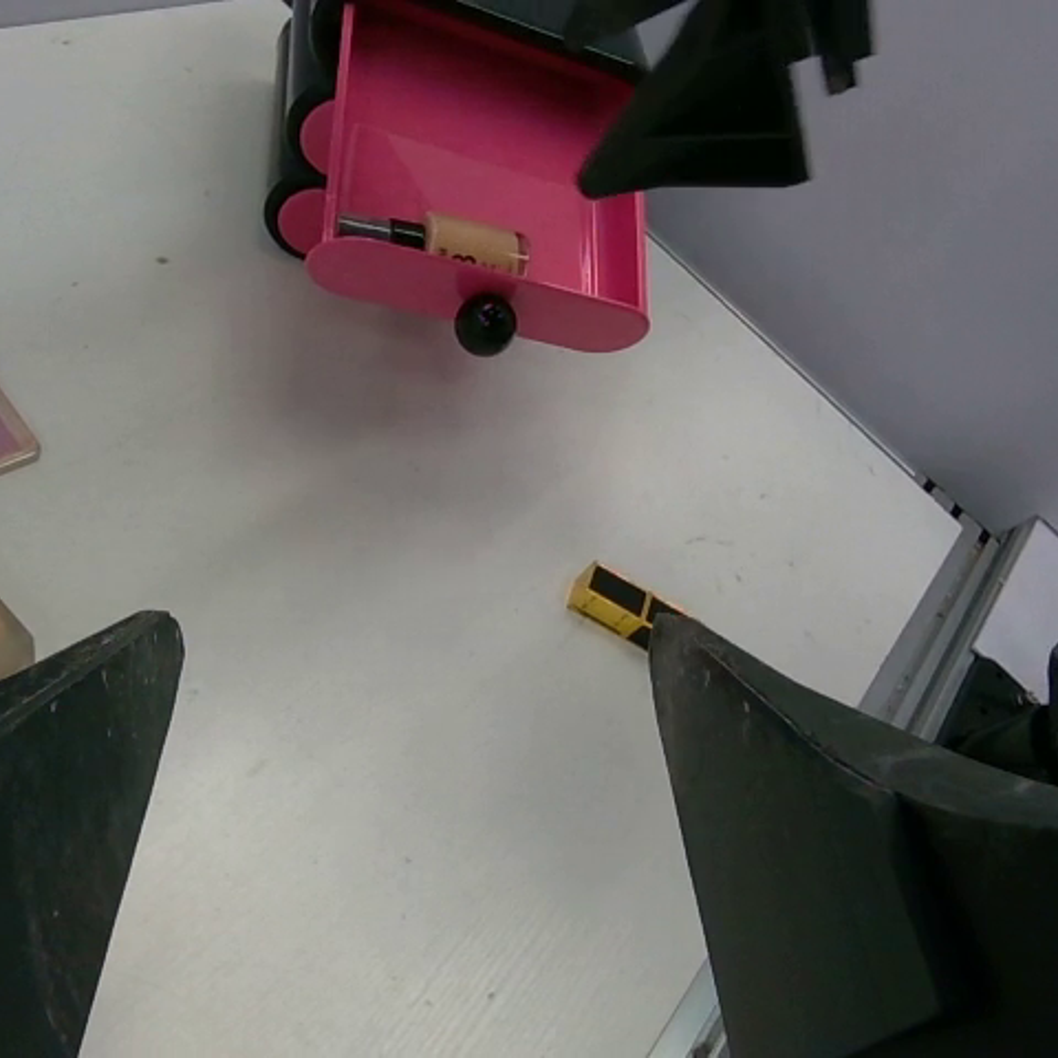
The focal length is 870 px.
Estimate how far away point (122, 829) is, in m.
0.126
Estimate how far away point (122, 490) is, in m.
0.426
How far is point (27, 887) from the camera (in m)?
0.098
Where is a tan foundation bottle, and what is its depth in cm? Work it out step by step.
Location: (450, 236)
Opposite edges: (357, 216), (527, 255)
Span in pixels = √((527 - 357)² + (255 - 216)²) = 174 px
Actual span ≈ 8.4 cm
Distance = focal length · actual span / span in pixels = 870 · 8.4 / 174 = 42.0 cm
